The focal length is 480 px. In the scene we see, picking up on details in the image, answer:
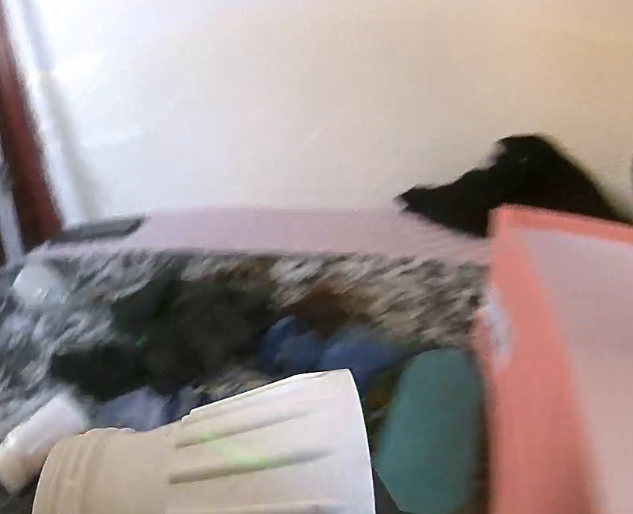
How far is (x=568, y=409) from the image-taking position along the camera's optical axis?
173 millimetres

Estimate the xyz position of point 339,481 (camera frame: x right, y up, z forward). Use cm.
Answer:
(0.4, -3.3, 6.6)

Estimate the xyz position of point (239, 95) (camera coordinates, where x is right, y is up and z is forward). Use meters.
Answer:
(-0.123, 0.287, 0.808)

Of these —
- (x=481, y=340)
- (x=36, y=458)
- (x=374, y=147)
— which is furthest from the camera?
(x=374, y=147)

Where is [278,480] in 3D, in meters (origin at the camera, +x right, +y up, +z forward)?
(-0.005, -0.033, 0.066)

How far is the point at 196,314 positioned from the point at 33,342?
0.215 meters

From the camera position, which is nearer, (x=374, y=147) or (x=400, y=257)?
(x=400, y=257)

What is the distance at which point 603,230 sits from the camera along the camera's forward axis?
361 mm

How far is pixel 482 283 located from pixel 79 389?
0.427 m

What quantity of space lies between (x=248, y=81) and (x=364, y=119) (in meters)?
0.208

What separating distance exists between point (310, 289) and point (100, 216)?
69.4 cm

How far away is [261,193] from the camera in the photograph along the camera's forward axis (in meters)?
0.877

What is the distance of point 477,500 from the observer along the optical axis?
258 mm

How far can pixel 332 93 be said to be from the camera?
2.516ft

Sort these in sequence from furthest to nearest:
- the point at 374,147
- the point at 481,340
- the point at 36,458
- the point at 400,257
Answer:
the point at 374,147
the point at 400,257
the point at 481,340
the point at 36,458

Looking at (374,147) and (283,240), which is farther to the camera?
(374,147)

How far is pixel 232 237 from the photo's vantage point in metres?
0.670

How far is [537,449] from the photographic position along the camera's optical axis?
0.200 meters

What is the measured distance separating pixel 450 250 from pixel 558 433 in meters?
0.432

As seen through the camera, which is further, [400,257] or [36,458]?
[400,257]

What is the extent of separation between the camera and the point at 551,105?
26.53 inches

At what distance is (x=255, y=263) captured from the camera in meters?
0.583

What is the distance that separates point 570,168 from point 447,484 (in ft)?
1.975
